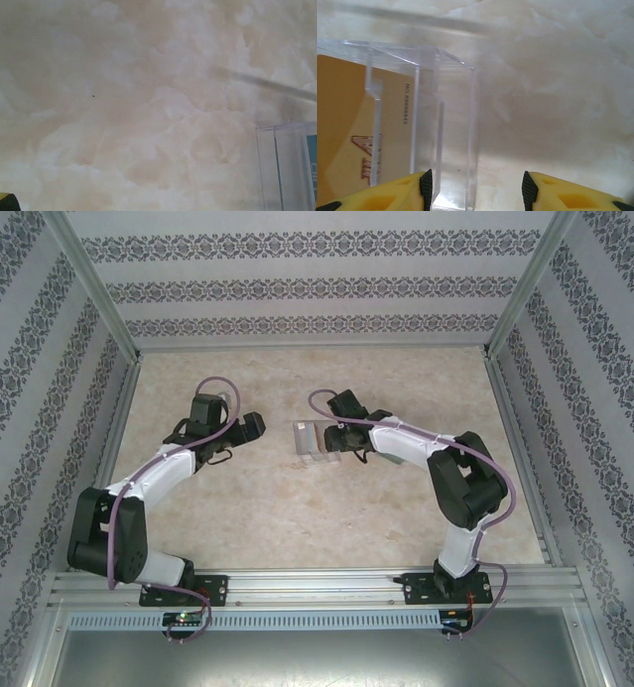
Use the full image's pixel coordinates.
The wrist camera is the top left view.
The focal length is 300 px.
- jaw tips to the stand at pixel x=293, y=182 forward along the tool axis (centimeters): 14.1
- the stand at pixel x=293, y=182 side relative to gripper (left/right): right
